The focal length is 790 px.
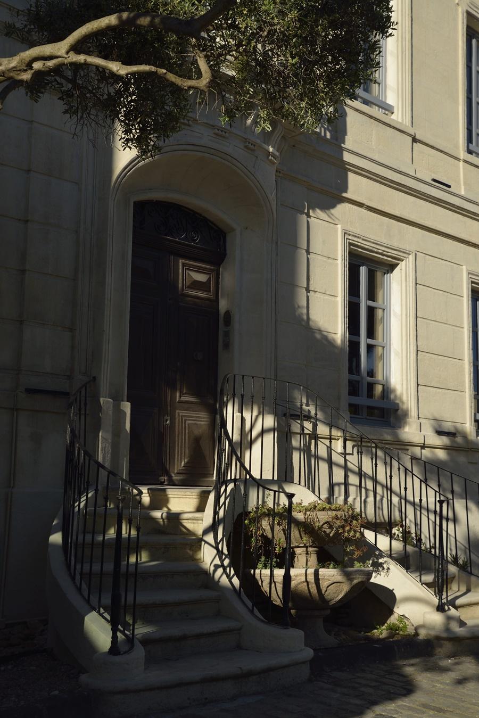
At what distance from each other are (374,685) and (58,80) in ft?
18.7

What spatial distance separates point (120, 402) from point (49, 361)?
2.68 feet

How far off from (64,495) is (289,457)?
3016 millimetres

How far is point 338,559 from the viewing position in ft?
22.6

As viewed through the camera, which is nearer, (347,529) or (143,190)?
(347,529)

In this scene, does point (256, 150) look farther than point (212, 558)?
Yes

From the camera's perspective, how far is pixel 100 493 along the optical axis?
6.53 metres

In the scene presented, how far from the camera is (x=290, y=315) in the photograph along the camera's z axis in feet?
28.8

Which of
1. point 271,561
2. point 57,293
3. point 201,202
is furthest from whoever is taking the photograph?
point 201,202

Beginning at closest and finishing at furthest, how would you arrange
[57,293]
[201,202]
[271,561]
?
[271,561] → [57,293] → [201,202]

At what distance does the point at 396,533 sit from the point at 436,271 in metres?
3.90

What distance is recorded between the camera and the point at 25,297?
21.8 feet

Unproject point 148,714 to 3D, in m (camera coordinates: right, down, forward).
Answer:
(-0.52, 2.02, 4.47)

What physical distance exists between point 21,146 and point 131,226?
1298 millimetres

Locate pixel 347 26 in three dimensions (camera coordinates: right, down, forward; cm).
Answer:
(79, -243, 576)

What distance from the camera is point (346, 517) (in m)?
6.35

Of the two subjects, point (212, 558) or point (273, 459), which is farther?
point (273, 459)

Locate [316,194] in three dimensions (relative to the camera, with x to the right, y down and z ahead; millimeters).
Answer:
(921, -1955, 9367)

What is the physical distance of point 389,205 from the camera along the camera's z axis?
1019cm

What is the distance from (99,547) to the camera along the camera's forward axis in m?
5.86

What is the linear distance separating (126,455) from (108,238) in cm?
199

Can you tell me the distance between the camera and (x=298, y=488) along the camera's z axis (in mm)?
7074

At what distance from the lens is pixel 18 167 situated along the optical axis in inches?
268
